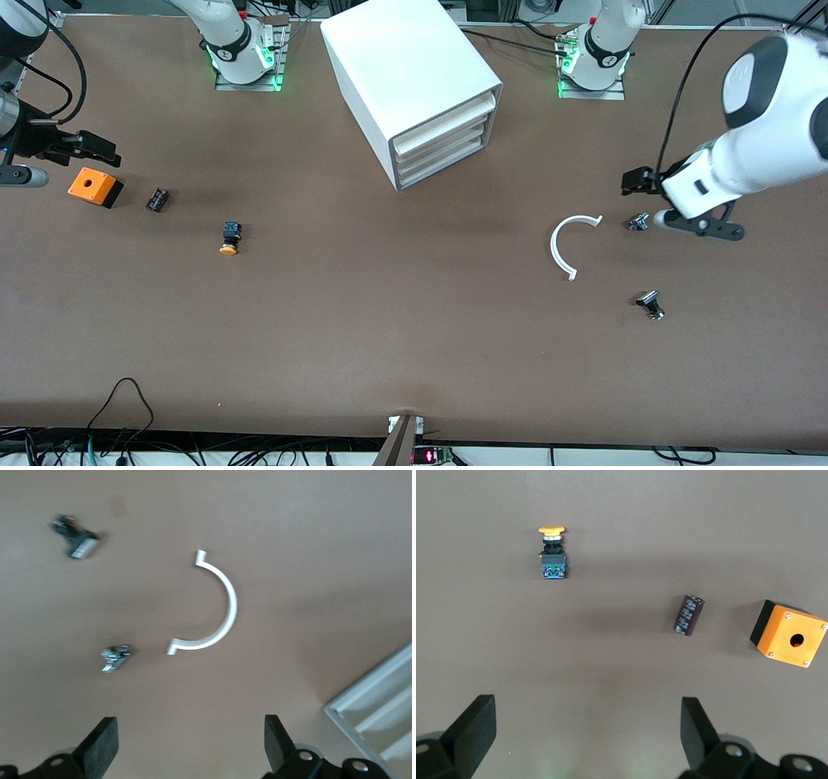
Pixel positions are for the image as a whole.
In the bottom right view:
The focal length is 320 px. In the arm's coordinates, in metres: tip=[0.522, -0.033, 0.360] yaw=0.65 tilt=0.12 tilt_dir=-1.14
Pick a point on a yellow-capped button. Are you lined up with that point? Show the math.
Yellow-capped button: at (553, 551)
Where the gripper would land: (608, 575)
Gap right in the image ≈ -0.083 m
Gap up in the image ≈ 0.042 m
Image right, in the arm's axes = (cos(yaw), sin(yaw)) = (cos(0.65), sin(0.65)) = (0.796, 0.605)
Image up, in the arm's axes = (-sin(yaw), cos(yaw)) = (-0.605, 0.796)
Move = gap right · image right + gap up · image up = -0.083 · (0.796, 0.605) + 0.042 · (-0.605, 0.796) = (-0.091, -0.017) m
New position = tip + move = (0.522, -0.033) + (-0.091, -0.017) = (0.431, -0.050) m
Distance to move = √((-0.091)² + (-0.017)²) = 0.093 m
Lined up (within 0.02 m)? 0.093 ≥ 0.02, so no
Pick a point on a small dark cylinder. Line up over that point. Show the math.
Small dark cylinder: at (690, 613)
Where the gripper would land: (608, 575)
Gap right in the image ≈ 0.129 m
Gap up in the image ≈ -0.059 m
Image right, in the arm's axes = (cos(yaw), sin(yaw)) = (cos(0.65), sin(0.65)) = (0.796, 0.605)
Image up, in the arm's axes = (-sin(yaw), cos(yaw)) = (-0.605, 0.796)
Move = gap right · image right + gap up · image up = 0.129 · (0.796, 0.605) + (-0.059) · (-0.605, 0.796) = (0.138, 0.031) m
New position = tip + move = (0.522, -0.033) + (0.138, 0.031) = (0.660, -0.002) m
Distance to move = √(0.138² + 0.031²) = 0.141 m
Lined up to begin with (within 0.02 m)? 0.141 ≥ 0.02, so no
